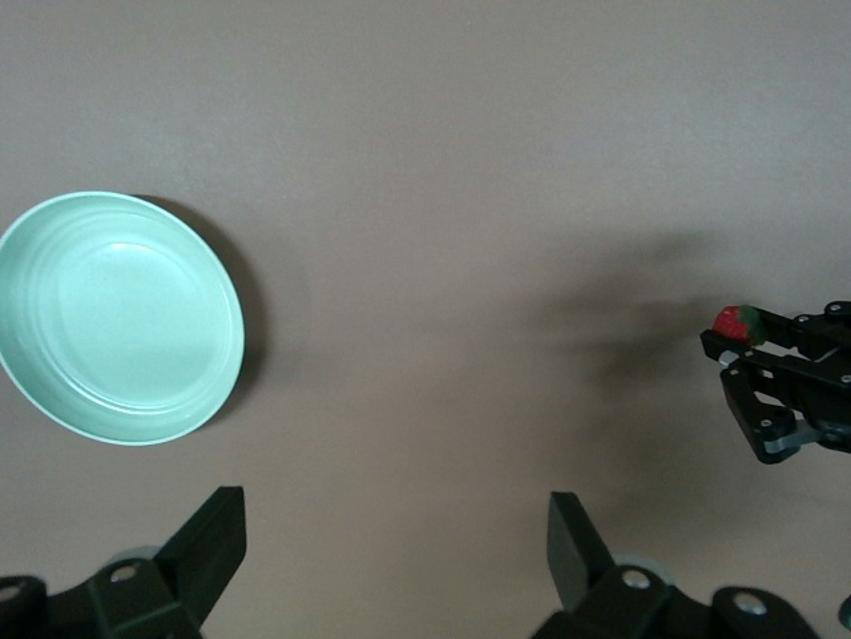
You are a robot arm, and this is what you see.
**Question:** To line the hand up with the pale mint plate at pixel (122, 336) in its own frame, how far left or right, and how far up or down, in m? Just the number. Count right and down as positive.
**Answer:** -0.236, -0.032

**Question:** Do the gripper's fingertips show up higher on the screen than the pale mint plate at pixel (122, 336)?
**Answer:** no

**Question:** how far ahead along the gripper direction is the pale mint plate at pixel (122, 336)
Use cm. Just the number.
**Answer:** 25.0

